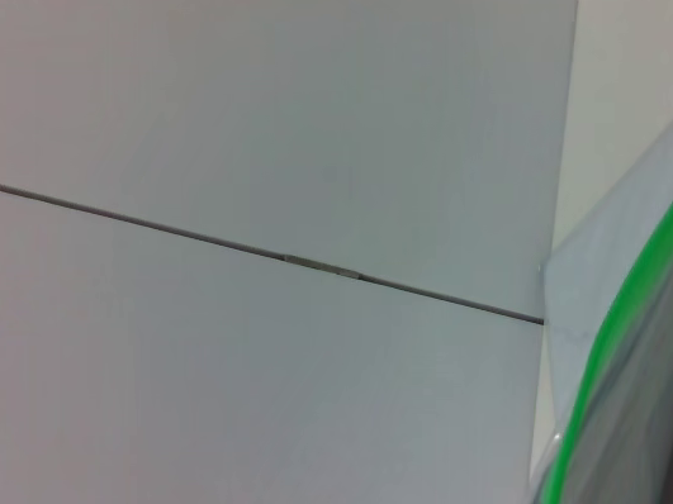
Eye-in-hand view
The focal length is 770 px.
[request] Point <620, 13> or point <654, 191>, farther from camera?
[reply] point <620, 13>
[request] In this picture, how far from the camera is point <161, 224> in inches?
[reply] 16.3
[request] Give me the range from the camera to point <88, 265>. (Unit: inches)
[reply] 15.8
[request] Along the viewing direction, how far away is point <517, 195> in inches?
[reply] 18.5
